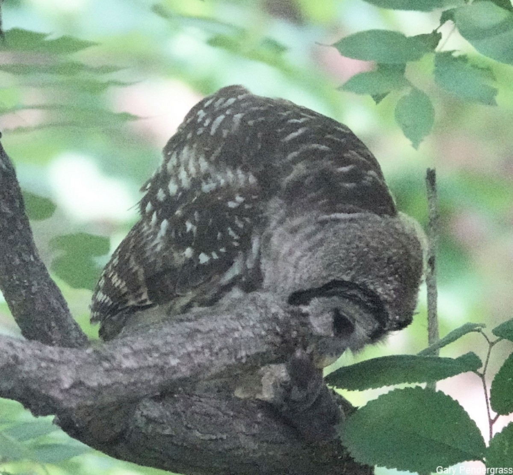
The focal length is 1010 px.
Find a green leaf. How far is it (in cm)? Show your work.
Location: (401, 370)
Edges: (325, 379), (481, 362)
Size in pixels = √((481 − 325)² + (379 − 362)²) = 157 px
Real size ≈ 11.3 cm
Depth = focal length × real size / size in pixels = 1010 × 11.3 / 157 = 72.7 cm
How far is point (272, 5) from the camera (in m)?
0.915
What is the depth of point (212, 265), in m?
0.846
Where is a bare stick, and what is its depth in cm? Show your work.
Location: (431, 257)
Edges: (430, 168), (436, 353)
Size in pixels = √((436 − 430)² + (353 − 168)²) = 185 px
Real size ≈ 16.0 cm
Depth = focal length × real size / size in pixels = 1010 × 16.0 / 185 = 87.4 cm
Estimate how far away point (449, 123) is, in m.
0.931
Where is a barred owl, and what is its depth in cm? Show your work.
Location: (268, 224)
Edges: (140, 211), (420, 242)
Size in pixels = √((420 − 140)² + (242 − 211)²) = 282 px
Real size ≈ 23.9 cm
Depth = focal length × real size / size in pixels = 1010 × 23.9 / 282 = 85.6 cm
